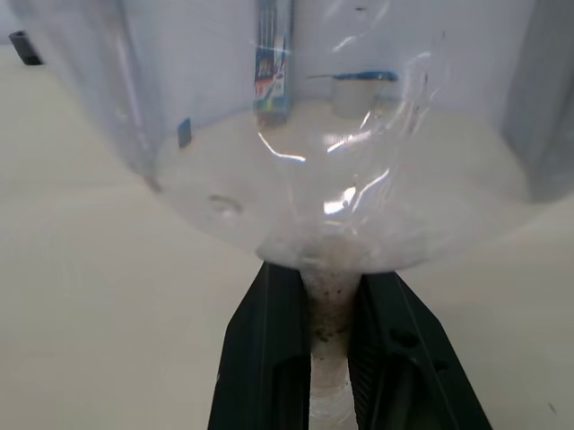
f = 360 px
the spot at column 406, row 314 range from camera:
2.6 inches
the spot at column 421, row 322 camera distance:
2.6 inches
camera-to-spot at column 282, row 262 distance:
3.0 inches
